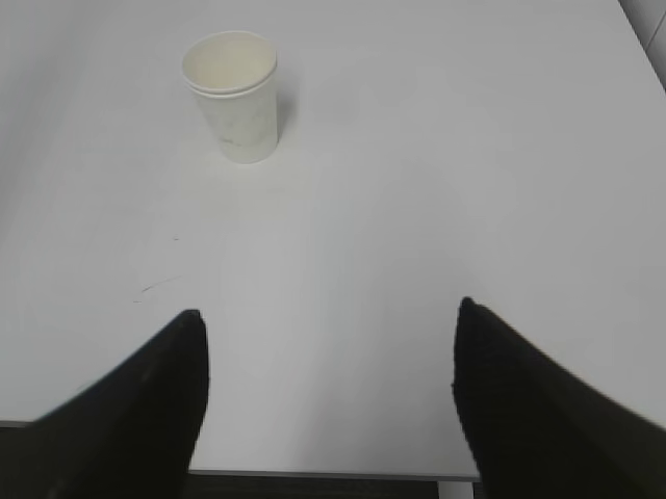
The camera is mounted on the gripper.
the paper cup end-to-end length: 101 mm
object width the paper cup: 63 mm
the counter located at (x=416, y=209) depth value: 402 mm
